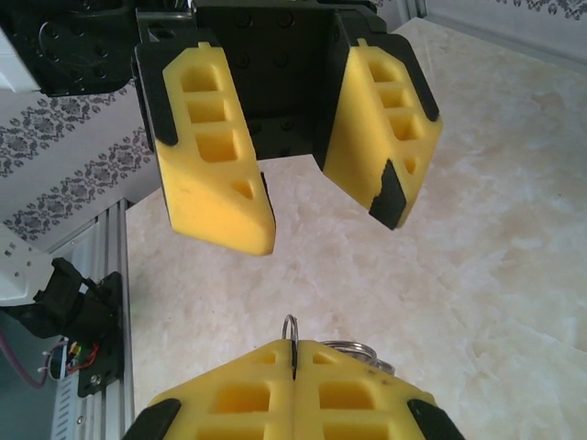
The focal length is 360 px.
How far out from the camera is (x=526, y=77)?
49.0 cm

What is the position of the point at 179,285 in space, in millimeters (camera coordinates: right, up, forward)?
(-172, -93, 540)

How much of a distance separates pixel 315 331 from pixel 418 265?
0.136 metres

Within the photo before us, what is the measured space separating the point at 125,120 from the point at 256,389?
719 mm

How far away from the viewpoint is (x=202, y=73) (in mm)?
111

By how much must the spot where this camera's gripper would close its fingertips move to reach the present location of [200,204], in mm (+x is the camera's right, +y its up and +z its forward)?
(-27, 41, 8)

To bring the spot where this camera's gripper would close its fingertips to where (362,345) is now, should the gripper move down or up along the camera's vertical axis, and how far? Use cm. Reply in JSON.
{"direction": "down", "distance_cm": 8.9}

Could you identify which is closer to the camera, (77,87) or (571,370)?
(77,87)

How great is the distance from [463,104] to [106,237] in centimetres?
67.2

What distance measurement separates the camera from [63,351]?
1.784 ft

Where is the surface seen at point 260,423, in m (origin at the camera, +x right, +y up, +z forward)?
(-0.005, -0.032, 0.058)

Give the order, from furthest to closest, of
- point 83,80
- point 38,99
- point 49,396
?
point 38,99
point 49,396
point 83,80

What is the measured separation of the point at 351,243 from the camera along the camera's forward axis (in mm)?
453

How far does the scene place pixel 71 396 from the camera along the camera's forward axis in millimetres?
501

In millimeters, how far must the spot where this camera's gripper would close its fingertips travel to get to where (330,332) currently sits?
315

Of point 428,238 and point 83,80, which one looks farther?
point 428,238

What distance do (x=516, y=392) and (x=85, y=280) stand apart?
53.8 cm

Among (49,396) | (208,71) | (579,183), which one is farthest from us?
(49,396)

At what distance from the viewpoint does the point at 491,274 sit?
0.358m

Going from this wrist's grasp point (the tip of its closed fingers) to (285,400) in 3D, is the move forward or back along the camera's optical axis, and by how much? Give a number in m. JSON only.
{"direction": "back", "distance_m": 0.030}

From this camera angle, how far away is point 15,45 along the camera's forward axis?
7.12 inches

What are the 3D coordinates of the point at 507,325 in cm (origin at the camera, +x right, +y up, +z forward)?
(19.5, -9.3, 32.5)

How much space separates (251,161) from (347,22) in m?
0.071

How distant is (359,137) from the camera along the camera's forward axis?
0.129 m

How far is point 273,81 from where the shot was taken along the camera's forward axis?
149mm

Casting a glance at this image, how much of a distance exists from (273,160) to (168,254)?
237 mm

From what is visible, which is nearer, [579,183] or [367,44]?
[367,44]
